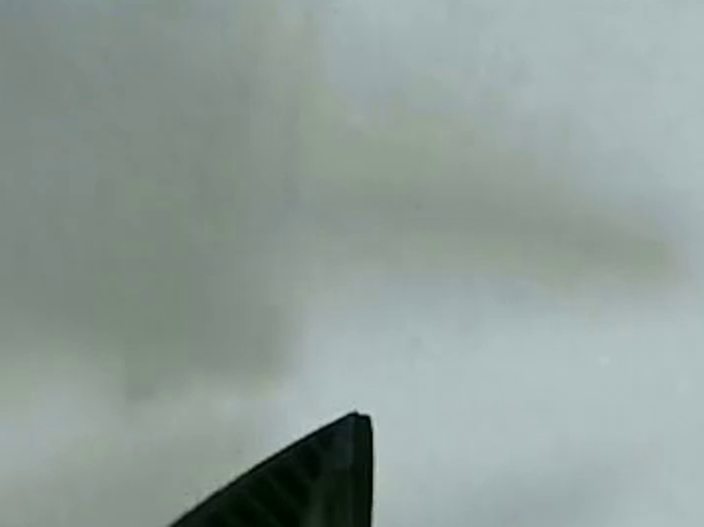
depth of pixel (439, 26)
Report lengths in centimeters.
12.8 centimeters
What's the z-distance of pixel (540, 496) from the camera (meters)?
0.156 meters
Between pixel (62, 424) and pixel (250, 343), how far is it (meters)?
0.031 meters
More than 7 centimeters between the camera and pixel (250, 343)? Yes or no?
Yes
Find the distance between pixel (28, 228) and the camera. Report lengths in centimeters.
12.8 centimeters
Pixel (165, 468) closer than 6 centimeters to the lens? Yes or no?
No
